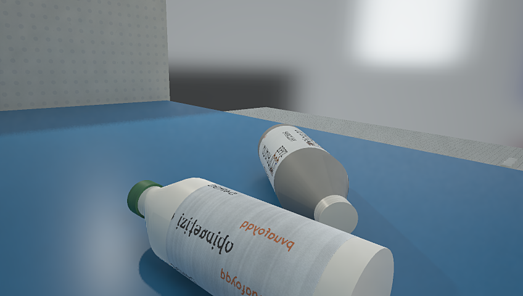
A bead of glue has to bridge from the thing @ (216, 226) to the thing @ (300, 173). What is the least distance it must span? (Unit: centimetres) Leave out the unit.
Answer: 3.0
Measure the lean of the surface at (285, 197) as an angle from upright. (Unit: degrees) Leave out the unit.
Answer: 6
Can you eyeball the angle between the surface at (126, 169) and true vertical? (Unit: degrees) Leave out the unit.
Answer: 90
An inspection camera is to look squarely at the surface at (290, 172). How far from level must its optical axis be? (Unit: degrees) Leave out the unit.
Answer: 32
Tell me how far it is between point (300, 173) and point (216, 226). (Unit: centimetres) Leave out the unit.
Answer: 11.7
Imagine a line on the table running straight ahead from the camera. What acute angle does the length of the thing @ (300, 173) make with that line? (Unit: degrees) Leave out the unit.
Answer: 8
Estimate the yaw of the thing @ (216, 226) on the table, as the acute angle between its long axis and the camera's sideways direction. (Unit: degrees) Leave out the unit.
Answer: 41
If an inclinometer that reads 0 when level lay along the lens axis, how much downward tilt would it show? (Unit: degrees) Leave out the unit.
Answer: 14
